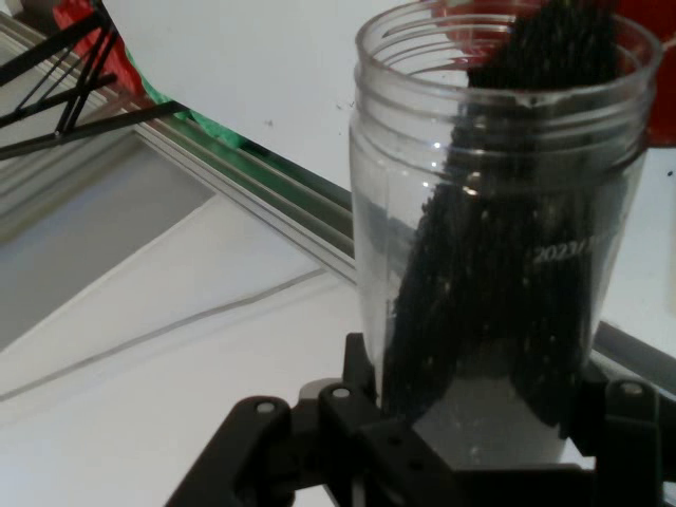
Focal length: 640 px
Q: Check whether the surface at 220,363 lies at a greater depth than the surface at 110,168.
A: No.
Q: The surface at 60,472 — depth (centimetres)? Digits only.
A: 67.5
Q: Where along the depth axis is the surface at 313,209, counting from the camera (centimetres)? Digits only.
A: 74.6
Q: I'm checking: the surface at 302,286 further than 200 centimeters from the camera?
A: No.
